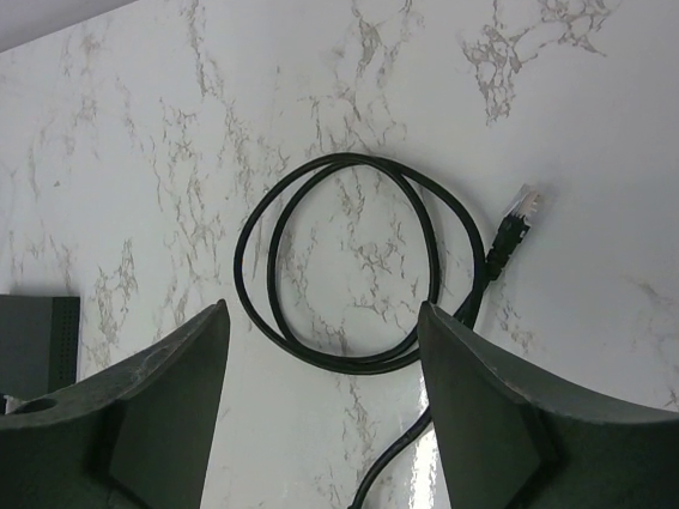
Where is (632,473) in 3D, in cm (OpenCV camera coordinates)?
(3.2, 2.4, 5.1)

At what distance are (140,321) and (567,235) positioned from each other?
0.322 meters

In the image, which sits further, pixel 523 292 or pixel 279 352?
pixel 279 352

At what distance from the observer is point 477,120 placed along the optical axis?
0.790 ft

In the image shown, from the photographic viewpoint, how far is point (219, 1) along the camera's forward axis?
1.176 feet

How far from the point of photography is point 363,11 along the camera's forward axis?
0.284 metres

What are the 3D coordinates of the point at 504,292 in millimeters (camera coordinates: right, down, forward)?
(79, 18, 227)

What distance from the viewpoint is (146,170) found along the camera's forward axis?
0.394 m

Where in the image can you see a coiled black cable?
[355,159]

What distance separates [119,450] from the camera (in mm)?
71

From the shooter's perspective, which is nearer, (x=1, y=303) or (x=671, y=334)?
(x=671, y=334)

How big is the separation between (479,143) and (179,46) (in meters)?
0.276

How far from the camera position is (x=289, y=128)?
12.20 inches

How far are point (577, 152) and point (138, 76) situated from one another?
36.8 centimetres

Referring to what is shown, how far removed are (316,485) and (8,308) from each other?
37.9 cm

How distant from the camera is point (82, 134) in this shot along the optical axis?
458 mm

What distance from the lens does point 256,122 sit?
0.326 metres
